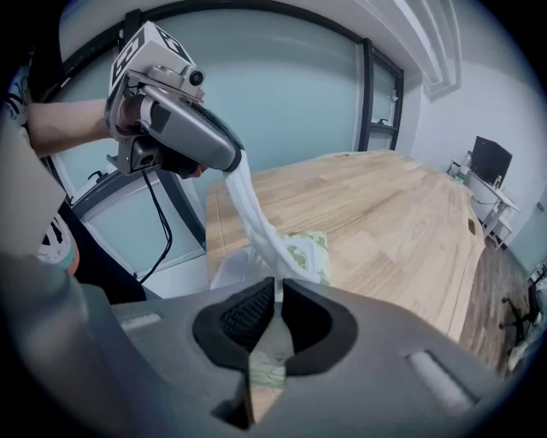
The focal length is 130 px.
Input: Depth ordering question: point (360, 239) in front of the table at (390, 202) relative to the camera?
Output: Yep
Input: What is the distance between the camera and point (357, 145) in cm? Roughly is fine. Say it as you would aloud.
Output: One hundred sixteen centimetres
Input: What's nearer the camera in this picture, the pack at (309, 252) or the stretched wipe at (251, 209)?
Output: The stretched wipe
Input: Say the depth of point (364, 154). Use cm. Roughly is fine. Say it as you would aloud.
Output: Sixty-seven centimetres
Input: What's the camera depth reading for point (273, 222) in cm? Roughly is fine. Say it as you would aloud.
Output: Twenty-eight centimetres
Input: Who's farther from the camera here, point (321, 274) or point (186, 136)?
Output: Point (321, 274)
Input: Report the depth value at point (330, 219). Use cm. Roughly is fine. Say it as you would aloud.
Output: Twenty-seven centimetres
